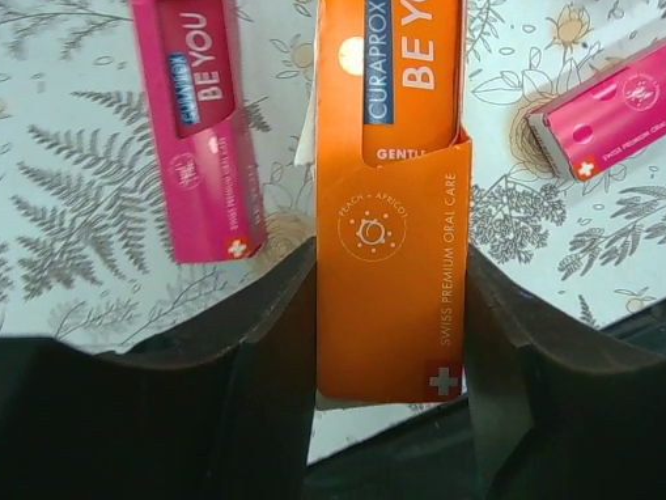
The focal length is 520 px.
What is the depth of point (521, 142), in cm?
26.1
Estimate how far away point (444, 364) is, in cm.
12.0
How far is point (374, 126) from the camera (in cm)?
12.1
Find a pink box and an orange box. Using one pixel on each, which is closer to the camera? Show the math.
Pink box: pixel (628, 106), depth ≈ 22.4 cm
Orange box: pixel (393, 140), depth ≈ 12.2 cm
Compare the depths: 12.2 < 22.4
Closer: orange box
